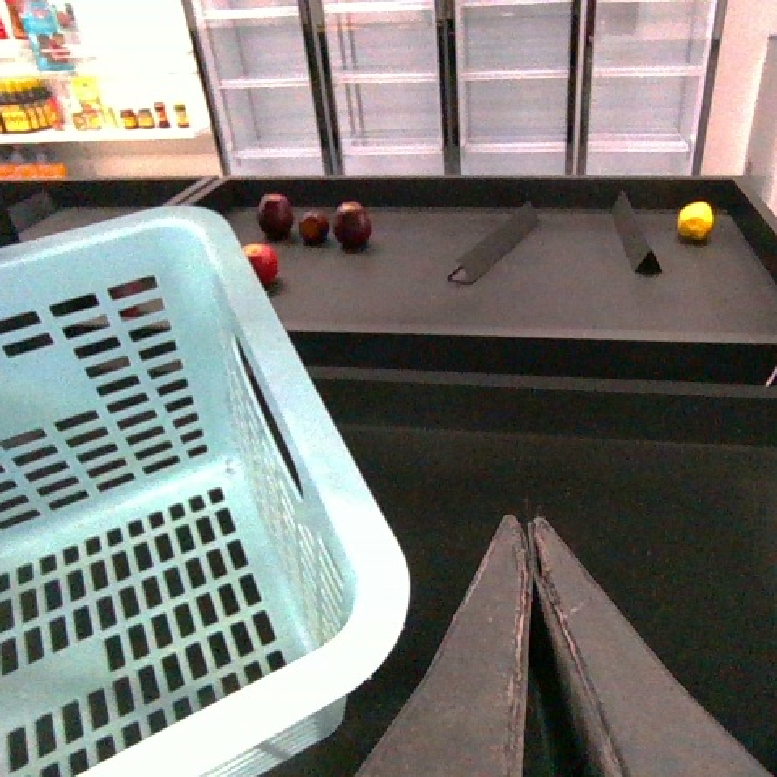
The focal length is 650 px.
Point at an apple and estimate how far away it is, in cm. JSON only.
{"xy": [274, 209], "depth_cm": 128.6}
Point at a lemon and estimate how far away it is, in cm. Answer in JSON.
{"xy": [695, 222], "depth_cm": 121.7}
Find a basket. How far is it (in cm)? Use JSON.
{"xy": [182, 581], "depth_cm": 40.5}
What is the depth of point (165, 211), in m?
0.358
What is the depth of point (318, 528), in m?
0.258
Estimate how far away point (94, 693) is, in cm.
36.4
